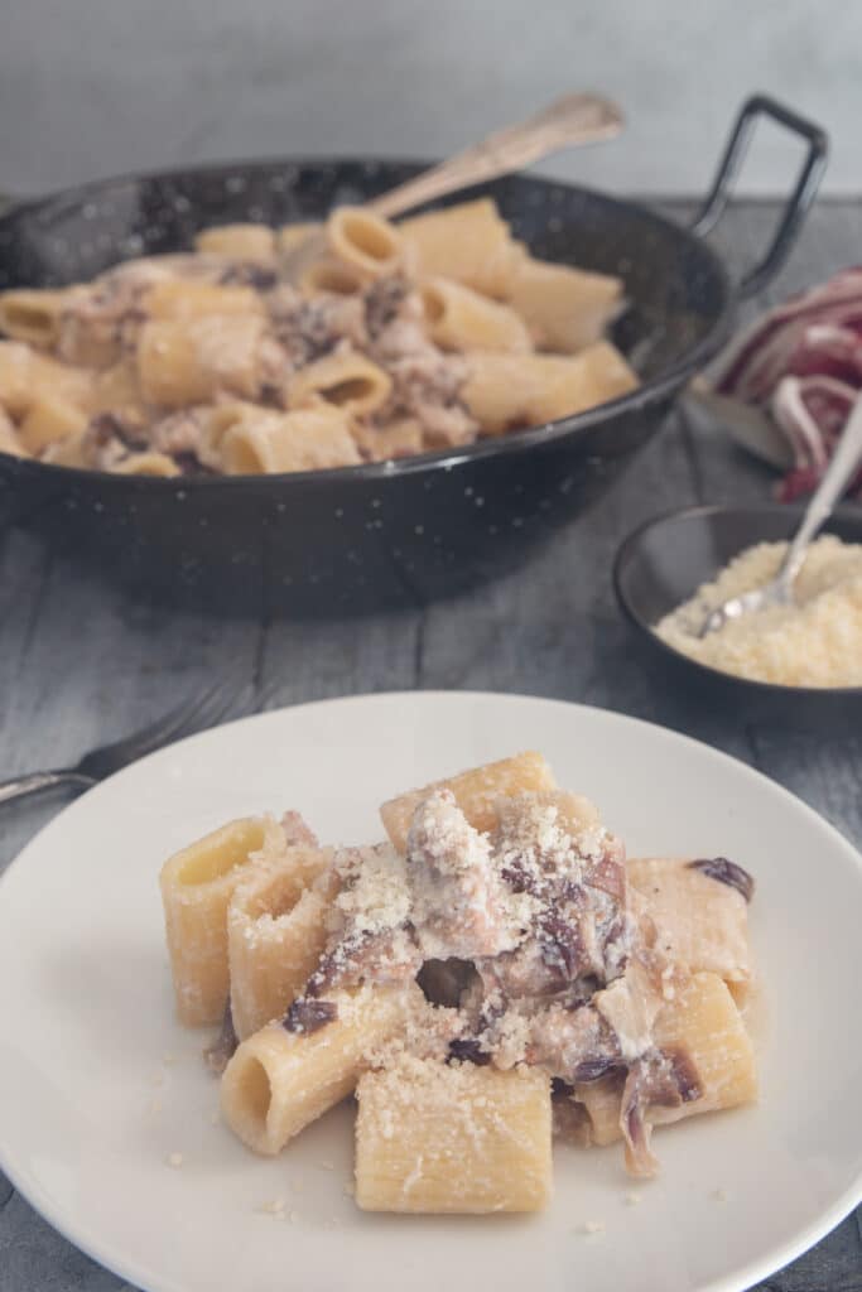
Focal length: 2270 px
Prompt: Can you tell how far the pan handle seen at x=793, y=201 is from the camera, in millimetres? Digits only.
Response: 777

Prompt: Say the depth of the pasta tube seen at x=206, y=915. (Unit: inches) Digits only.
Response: 20

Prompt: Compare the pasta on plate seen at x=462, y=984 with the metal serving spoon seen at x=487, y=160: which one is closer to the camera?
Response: pasta on plate

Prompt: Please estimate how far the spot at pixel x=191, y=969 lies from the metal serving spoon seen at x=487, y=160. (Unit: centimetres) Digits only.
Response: 40

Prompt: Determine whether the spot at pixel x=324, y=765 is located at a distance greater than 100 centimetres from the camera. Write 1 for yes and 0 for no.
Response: 0

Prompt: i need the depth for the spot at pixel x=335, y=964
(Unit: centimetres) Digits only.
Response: 49

